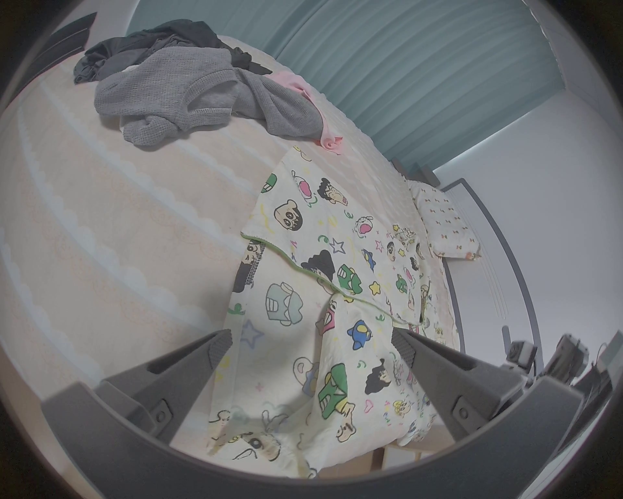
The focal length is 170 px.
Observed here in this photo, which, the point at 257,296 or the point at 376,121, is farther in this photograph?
the point at 376,121

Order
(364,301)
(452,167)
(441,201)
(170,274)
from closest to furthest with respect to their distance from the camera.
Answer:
(170,274)
(364,301)
(441,201)
(452,167)

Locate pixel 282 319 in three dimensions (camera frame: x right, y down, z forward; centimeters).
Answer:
(-2.9, 6.9, 15.7)

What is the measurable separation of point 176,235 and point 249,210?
0.084 metres

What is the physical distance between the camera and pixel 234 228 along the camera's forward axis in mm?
163

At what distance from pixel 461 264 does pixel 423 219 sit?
0.412m

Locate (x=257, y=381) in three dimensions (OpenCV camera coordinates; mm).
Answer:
(-45, 110, 115)

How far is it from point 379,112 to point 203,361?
161.4cm

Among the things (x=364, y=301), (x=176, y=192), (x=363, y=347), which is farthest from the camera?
(x=364, y=301)

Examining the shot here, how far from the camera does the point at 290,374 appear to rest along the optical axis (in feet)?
0.441

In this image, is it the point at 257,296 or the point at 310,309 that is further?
the point at 310,309

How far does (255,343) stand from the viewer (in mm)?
130

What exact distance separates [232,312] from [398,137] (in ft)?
5.645

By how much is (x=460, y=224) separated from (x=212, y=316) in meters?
1.354

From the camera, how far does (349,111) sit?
1074 millimetres

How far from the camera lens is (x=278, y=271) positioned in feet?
0.577

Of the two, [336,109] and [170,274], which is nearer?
[170,274]

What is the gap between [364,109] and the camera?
103.8 centimetres

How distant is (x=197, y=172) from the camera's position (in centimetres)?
15.8

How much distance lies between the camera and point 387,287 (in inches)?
12.08

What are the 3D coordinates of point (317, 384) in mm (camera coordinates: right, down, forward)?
(6, 128, 133)

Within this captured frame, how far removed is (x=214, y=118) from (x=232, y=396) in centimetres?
31.9

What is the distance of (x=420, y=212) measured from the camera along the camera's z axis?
3.084ft
